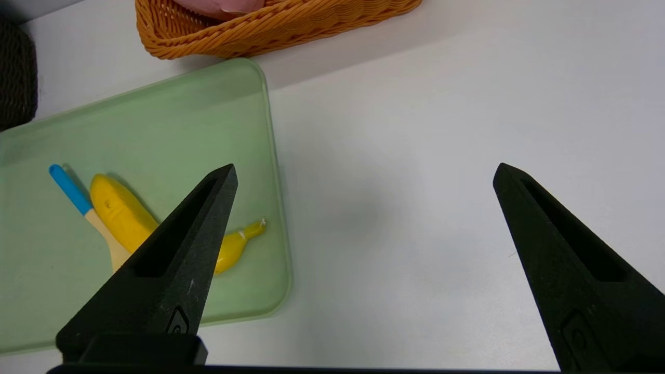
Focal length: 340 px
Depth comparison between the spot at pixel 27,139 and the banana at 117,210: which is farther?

the spot at pixel 27,139

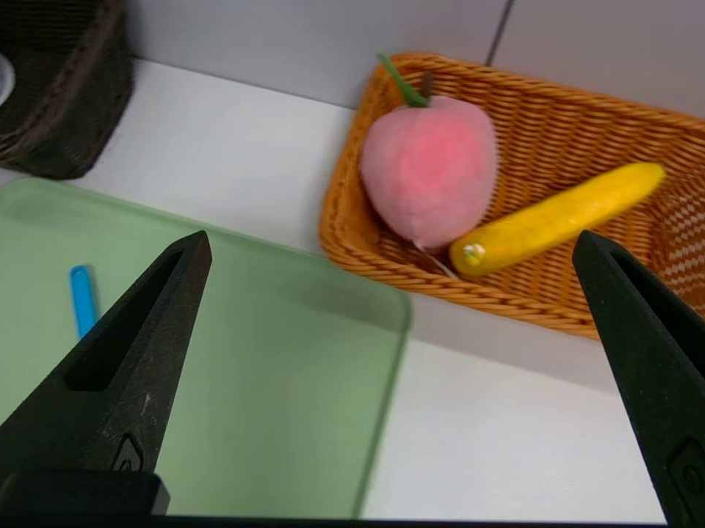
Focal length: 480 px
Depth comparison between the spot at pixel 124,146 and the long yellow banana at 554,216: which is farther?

the spot at pixel 124,146

